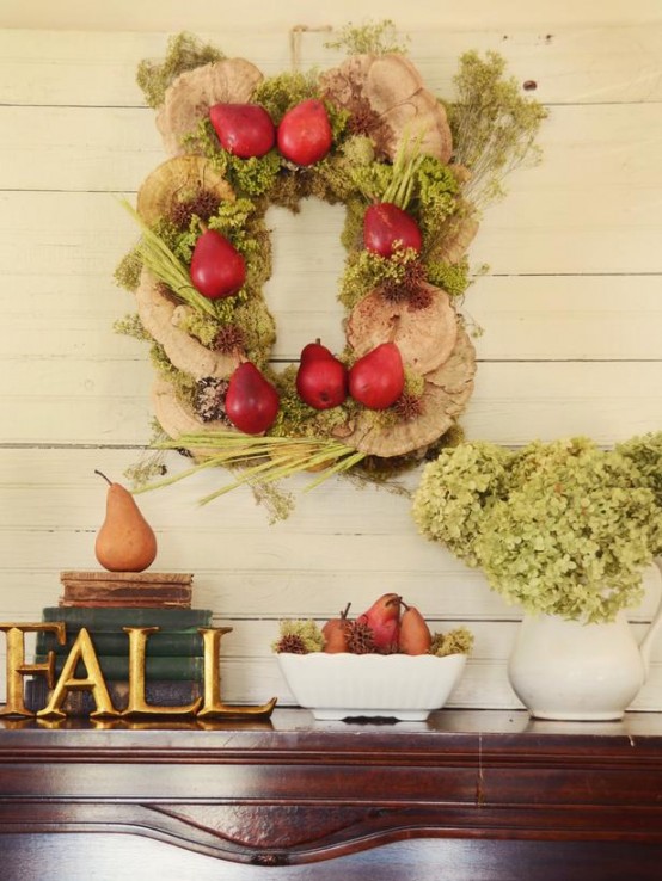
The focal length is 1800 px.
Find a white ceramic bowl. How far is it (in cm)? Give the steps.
Pixel: (371, 683)
Endpoints: (287, 683), (457, 683)
Apparent size = 457 - 287 = 170 px
Actual size ≈ 19.1 cm
Depth = focal length * actual size / apparent size = 1800 * 19.1 / 170 = 202.2 cm
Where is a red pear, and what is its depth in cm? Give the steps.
Pixel: (251, 400)
Endpoints: (244, 362), (257, 433)
Apparent size = sqrt((257 - 244)^2 + (433 - 362)^2) = 72 px
Actual size ≈ 8.7 cm
Depth = focal length * actual size / apparent size = 1800 * 8.7 / 72 = 217.5 cm
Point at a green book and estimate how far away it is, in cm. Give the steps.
Pixel: (127, 617)
Endpoints: (42, 616), (210, 618)
Apparent size = sqrt((210 - 42)^2 + (618 - 616)^2) = 168 px
Actual size ≈ 19.3 cm
Depth = focal length * actual size / apparent size = 1800 * 19.3 / 168 = 206.8 cm
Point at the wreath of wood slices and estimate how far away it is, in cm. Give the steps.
Pixel: (231, 264)
Endpoints: (281, 74), (328, 475)
Apparent size = sqrt((328 - 281)^2 + (475 - 74)^2) = 404 px
Actual size ≈ 49.5 cm
Depth = focal length * actual size / apparent size = 1800 * 49.5 / 404 = 220.5 cm
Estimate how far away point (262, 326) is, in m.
2.218
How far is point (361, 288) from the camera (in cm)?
221.2
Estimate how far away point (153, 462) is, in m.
2.256
